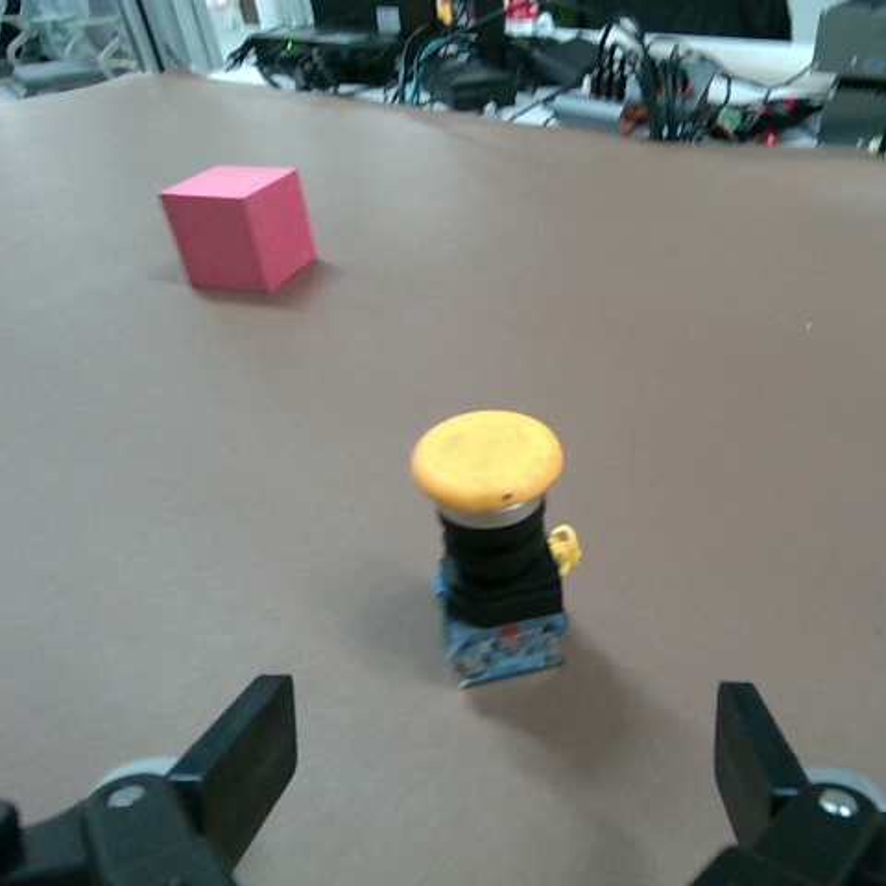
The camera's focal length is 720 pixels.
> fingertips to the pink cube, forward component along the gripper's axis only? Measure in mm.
approximately 263 mm
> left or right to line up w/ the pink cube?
left
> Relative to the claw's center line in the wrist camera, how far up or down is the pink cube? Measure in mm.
up by 175 mm
